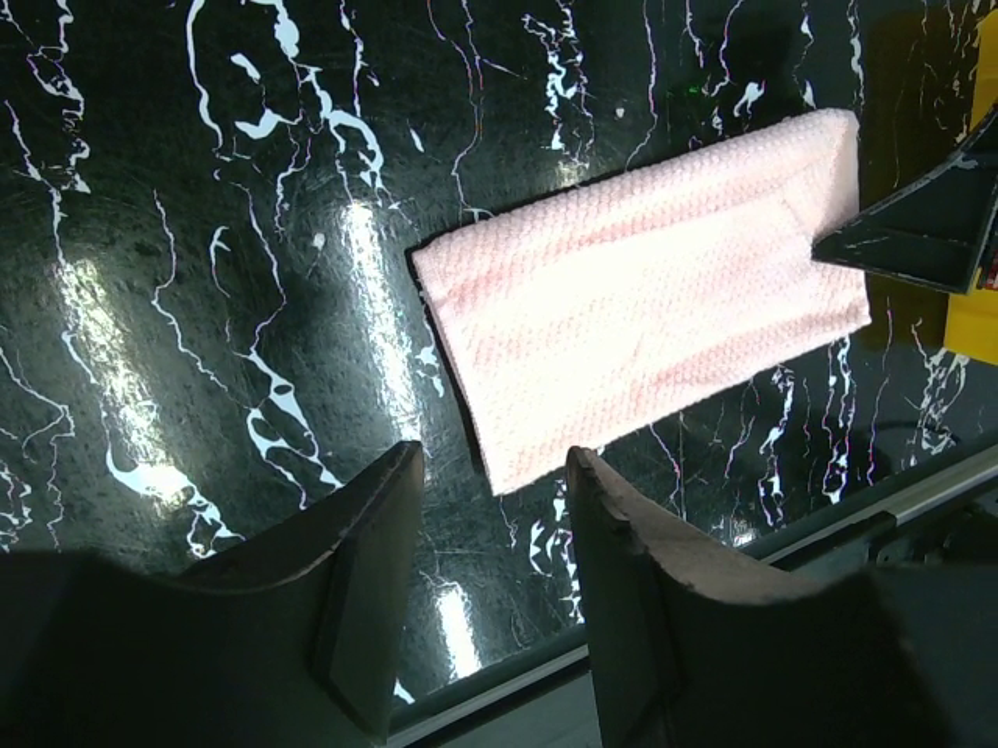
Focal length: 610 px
How far past the fingertips, in the pointing direction, is the pink towel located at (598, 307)? (in centimetres) Round it.
14 centimeters.
How far must I translate sideways so my jaws align with the pink towel? (in centimetres) Round it.
Right by 5 centimeters.
